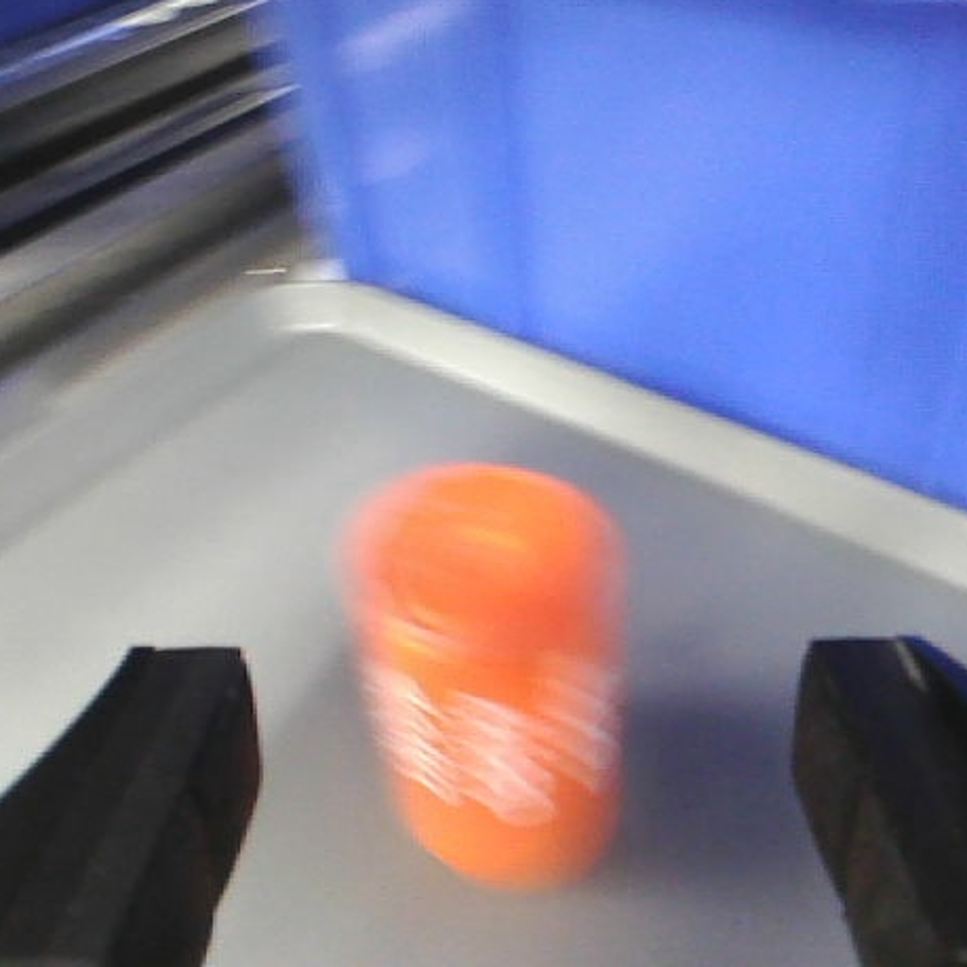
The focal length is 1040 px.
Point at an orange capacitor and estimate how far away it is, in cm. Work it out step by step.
Position in the image: (483, 565)
Endpoints: (485, 464), (485, 881)
Span in the image = 881 - 464 = 417 px
Actual span ≈ 8.9 cm
Distance = focal length · actual span / span in the image = 1040 · 8.9 / 417 = 22.2 cm
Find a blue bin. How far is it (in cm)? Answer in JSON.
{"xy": [850, 203], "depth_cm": 23.9}
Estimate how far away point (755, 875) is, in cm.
22.3
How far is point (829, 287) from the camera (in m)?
0.257
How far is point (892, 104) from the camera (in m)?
0.218
